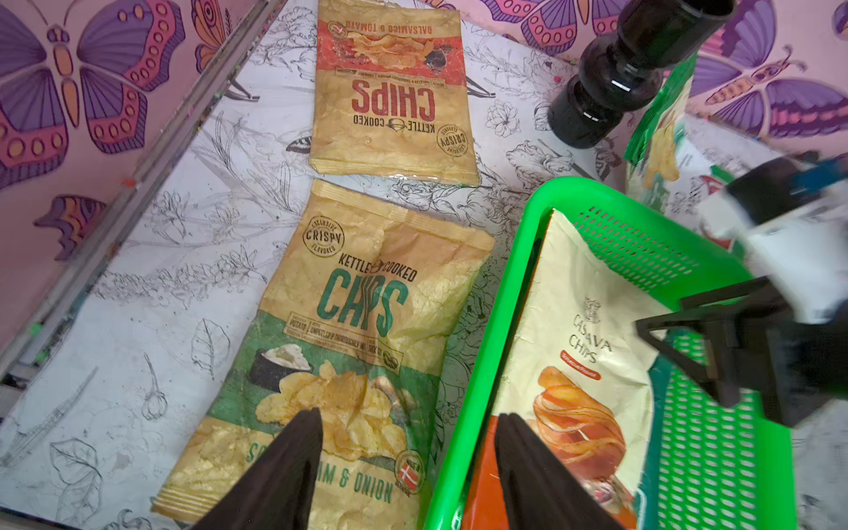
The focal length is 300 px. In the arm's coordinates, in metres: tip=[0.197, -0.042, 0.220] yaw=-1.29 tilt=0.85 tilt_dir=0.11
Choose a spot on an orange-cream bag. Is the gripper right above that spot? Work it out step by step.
Orange-cream bag: pixel (393, 122)
Where the gripper would land: (372, 399)
Gap right in the picture ≈ 0.016 m
Gap up in the picture ≈ 0.300 m
Picture right, in the arm's axes = (cos(yaw), sin(yaw)) = (cos(-1.29), sin(-1.29)) = (0.277, -0.961)
Picture up, in the arm's axes = (-sin(yaw), cos(yaw)) = (0.961, 0.277)
Move = gap right · picture right + gap up · picture up = 0.016 · (0.277, -0.961) + 0.300 · (0.961, 0.277) = (0.293, 0.068) m
New position = tip + move = (0.197, -0.042) + (0.293, 0.068) = (0.490, 0.026) m
Length of the move = √(0.293² + 0.068²) = 0.301 m
Lined up (within 0.02 m)? 0.301 ≥ 0.02, so no
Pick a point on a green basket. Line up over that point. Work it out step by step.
Green basket: pixel (717, 477)
Where the gripper would land: (372, 399)
Gap right in the picture ≈ 0.298 m
Gap up in the picture ≈ -0.062 m
Picture right, in the arm's axes = (cos(yaw), sin(yaw)) = (cos(-1.29), sin(-1.29)) = (0.277, -0.961)
Picture up, in the arm's axes = (-sin(yaw), cos(yaw)) = (0.961, 0.277)
Move = gap right · picture right + gap up · picture up = 0.298 · (0.277, -0.961) + (-0.062) · (0.961, 0.277) = (0.023, -0.304) m
New position = tip + move = (0.197, -0.042) + (0.023, -0.304) = (0.220, -0.346) m
Length of the move = √(0.023² + (-0.304)²) = 0.305 m
Lined up before the move (within 0.02 m)? 0.305 ≥ 0.02, so no
